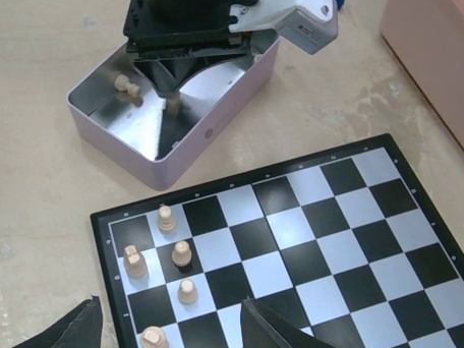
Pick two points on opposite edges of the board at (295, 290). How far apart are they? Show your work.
Actual size ≈ 28.2 cm
Edge pixels: (118, 339), (457, 247)
Apparent size = √((457 − 118)² + (339 − 247)²) = 351 px
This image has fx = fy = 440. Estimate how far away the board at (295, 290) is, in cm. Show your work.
Distance from the camera = focal length × actual size / apparent size = 440 × 28.2 / 351 = 35.4 cm
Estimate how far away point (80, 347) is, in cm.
10.4
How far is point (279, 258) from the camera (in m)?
0.36
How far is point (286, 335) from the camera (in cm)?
10.3
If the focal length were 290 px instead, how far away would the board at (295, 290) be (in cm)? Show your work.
Distance from the camera = focal length × actual size / apparent size = 290 × 28.2 / 351 = 23.3 cm
